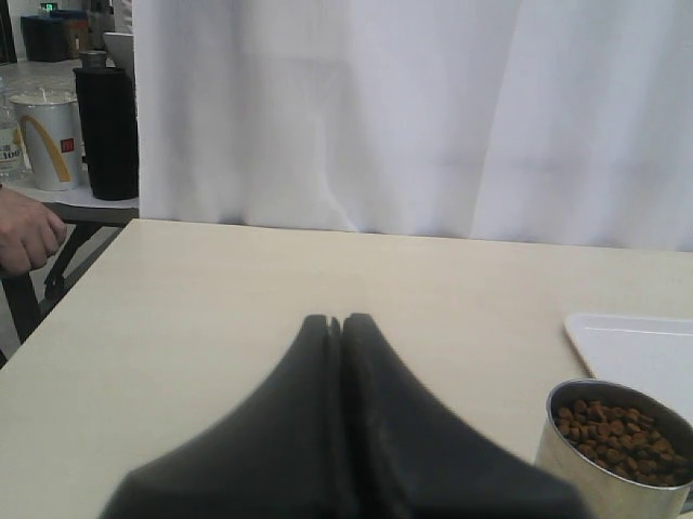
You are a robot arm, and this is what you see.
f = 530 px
Check which of point x=447, y=160 and point x=382, y=443 is farther from the camera. Answer in a sentence.
Point x=447, y=160, it's more distant.
So is point x=187, y=155 further from the camera than 2 metres, would you say?
No.
Find the depth of point x=70, y=16. Give it in meters. Tell me briefly.
Around 4.033 metres.
distance from camera to point x=220, y=325? Give it in meters. Tell me briefly.
Roughly 0.486 metres from the viewpoint.
Distance of point x=486, y=30 from the lens? Give it in meters. Tell me briefly.
About 0.586 metres from the camera.
camera to point x=470, y=391 distance pls
Give it in meters. Answer in a sentence.
The camera is 0.426 metres from point x=470, y=391.
